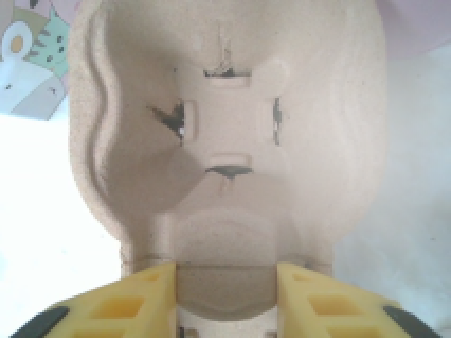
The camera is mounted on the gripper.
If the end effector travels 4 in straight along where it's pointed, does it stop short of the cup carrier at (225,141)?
no
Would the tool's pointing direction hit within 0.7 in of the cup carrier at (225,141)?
no
